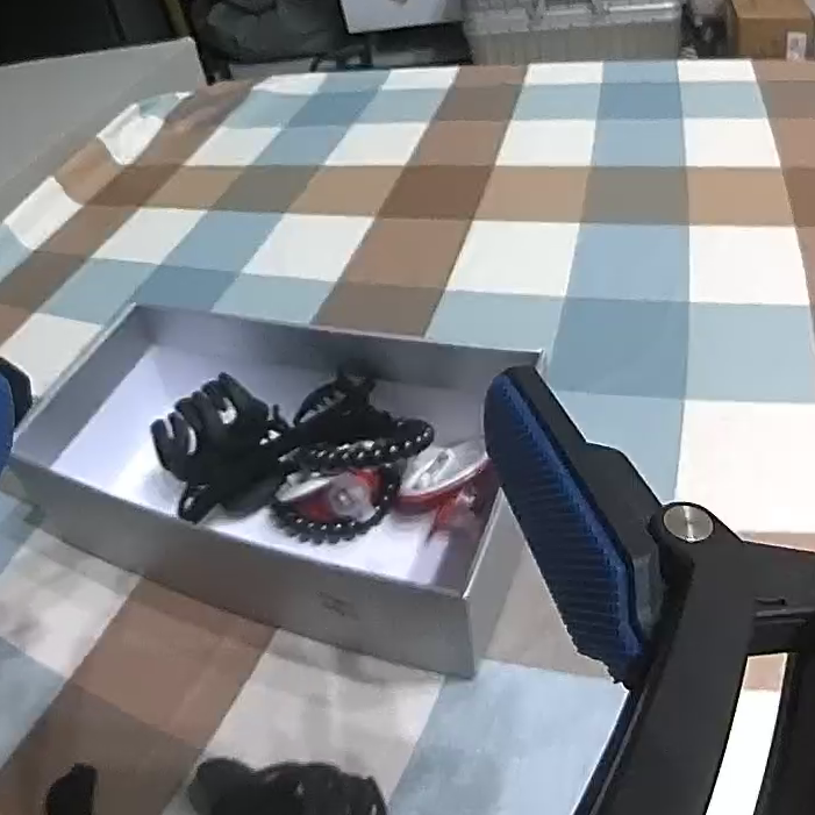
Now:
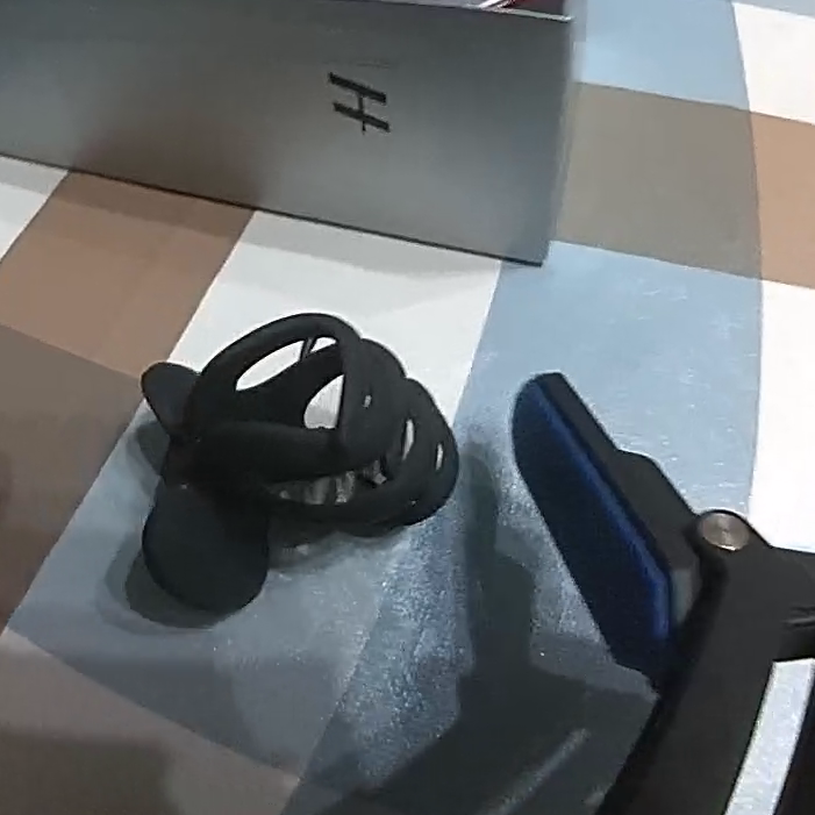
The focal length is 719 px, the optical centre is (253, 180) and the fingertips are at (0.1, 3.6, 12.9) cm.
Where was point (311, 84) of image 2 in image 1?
[307, 591]
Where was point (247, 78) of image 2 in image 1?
[265, 579]
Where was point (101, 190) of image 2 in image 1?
[166, 598]
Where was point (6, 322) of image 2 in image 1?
[99, 694]
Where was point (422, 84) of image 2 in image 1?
[378, 607]
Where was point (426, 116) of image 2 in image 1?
[382, 619]
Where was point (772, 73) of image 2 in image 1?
[704, 478]
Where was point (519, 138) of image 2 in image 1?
[446, 632]
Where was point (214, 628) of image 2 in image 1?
out of view
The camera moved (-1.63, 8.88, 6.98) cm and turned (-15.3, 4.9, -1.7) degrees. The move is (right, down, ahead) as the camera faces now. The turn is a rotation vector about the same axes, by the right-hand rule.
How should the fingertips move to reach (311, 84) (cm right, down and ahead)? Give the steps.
Same point in image 1: (307, 591)
Lens distortion: too large to triangulate
Depth ≈ 14.7 cm
Right of the camera = (x - centre x) · depth / focal length = (311 - 253) · 14.7 / 719 = 1.2 cm
Down from the camera = (y - centre y) · depth / focal length = (84 - 180) · 14.7 / 719 = -2.0 cm
Offset = (right, down, depth) - fingertips = (1.2, -2.0, 14.7) - (0.1, 3.6, 12.9) = (1.1, -5.6, 1.8) cm
Between the fingers? no
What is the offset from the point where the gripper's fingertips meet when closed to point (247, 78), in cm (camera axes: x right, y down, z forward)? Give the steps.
Same point in image 1: (265, 579)
Lens distortion: too large to triangulate
Depth ≈ 15.4 cm
Right of the camera = (x - centre x) · depth / focal length = (247 - 253) · 15.4 / 719 = -0.1 cm
Down from the camera = (y - centre y) · depth / focal length = (78 - 180) · 15.4 / 719 = -2.2 cm
Offset = (right, down, depth) - fingertips = (-0.1, -2.2, 15.4) - (0.1, 3.6, 12.9) = (-0.2, -5.8, 2.5) cm
Between the fingers? no
